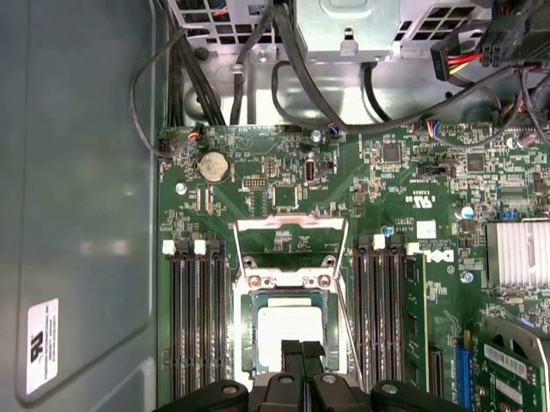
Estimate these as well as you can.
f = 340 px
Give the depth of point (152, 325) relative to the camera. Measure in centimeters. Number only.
22.8

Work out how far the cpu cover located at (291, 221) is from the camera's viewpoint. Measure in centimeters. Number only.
23.2

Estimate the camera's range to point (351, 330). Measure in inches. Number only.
9.0

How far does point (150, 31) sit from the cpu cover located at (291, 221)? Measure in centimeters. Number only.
16.3

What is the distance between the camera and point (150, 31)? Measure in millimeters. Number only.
232

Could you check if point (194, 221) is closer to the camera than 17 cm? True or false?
false

